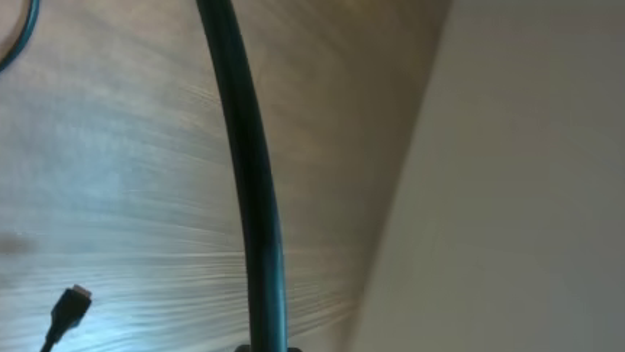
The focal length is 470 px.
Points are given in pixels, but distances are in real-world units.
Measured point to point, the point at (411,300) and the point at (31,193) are 683 mm apart.
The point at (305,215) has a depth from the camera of 623 mm.
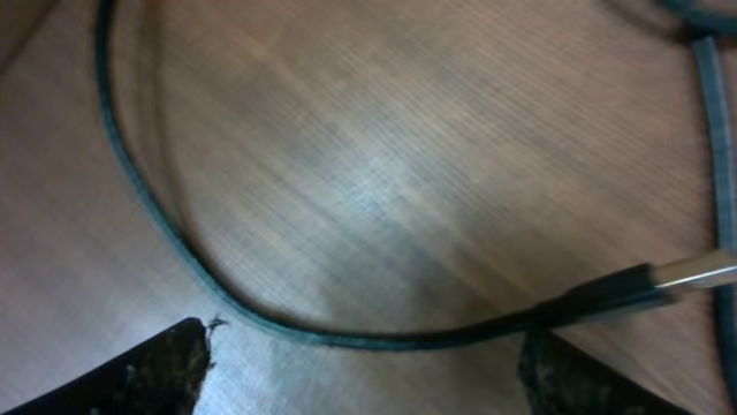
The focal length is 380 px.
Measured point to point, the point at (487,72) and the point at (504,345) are 92 mm apart.
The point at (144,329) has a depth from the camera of 145 mm.
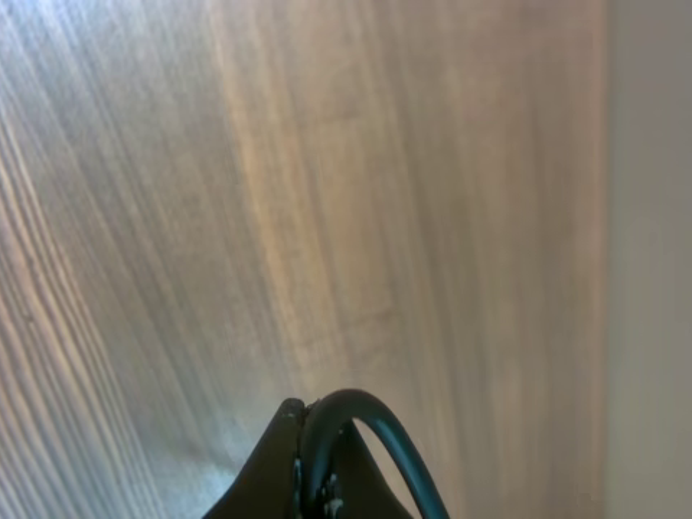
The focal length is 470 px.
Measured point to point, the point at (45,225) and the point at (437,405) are 371 mm apart.
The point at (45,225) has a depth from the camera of 266 mm.
